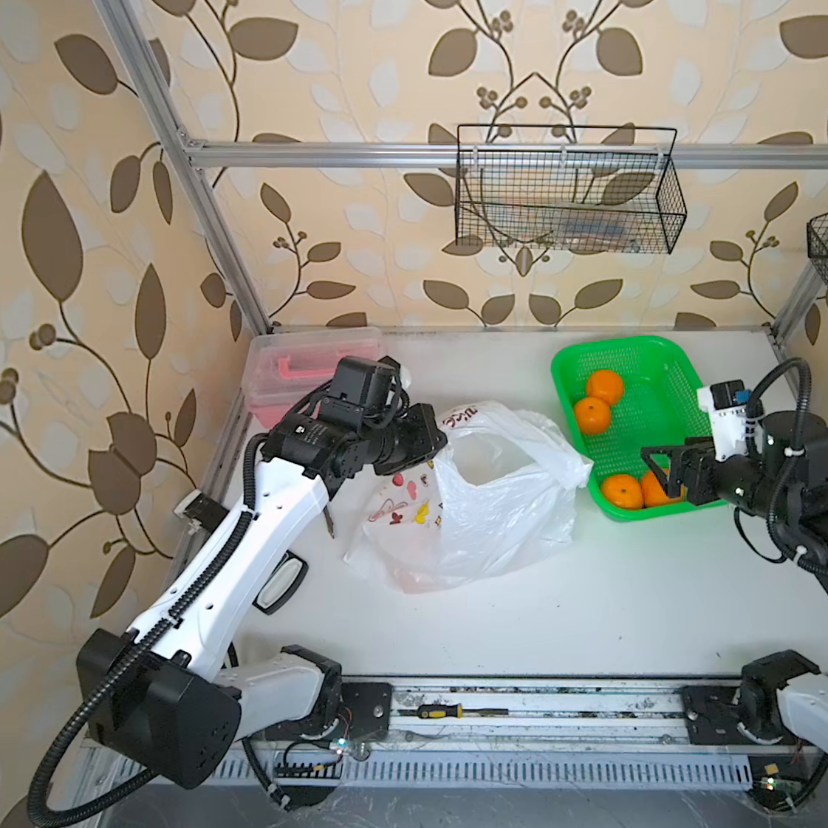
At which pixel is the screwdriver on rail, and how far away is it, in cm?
(430, 711), 74.4 cm
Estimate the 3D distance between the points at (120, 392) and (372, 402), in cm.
46.7
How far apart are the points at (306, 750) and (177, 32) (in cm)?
104.4
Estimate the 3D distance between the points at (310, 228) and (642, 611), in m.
0.919
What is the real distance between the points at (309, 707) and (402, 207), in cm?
81.7
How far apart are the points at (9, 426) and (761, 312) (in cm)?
133.6
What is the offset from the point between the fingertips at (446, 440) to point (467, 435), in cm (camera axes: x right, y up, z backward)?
3.1, 0.8, 1.2
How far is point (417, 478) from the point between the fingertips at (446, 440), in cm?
10.4
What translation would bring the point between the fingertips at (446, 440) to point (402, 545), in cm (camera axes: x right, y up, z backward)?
-7.0, -16.2, -4.3
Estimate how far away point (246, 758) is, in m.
0.711
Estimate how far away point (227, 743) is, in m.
0.445
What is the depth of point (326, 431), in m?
0.534
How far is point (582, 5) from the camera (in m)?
0.790
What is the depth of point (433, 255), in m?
1.116
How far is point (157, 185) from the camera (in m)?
0.899
